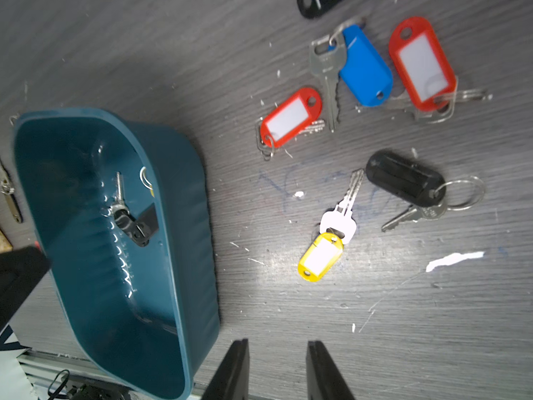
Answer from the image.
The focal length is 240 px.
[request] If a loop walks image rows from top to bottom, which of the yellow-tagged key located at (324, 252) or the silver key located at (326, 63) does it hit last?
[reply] the yellow-tagged key
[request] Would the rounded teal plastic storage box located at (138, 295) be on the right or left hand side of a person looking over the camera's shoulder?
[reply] left
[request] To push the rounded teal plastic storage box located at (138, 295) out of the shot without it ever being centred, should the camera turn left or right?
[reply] right
